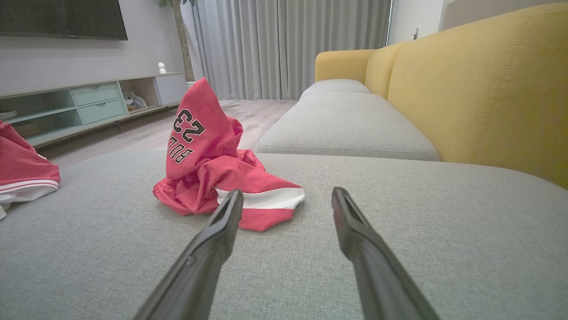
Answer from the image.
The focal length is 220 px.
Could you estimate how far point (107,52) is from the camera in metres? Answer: 2.20 metres.
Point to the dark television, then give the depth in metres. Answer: (62,18), 1.70 metres
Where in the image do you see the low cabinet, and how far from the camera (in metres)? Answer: (89,100), 1.78 metres
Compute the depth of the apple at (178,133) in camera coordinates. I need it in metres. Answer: Not in this picture.
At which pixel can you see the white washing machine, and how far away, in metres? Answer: Not in view.
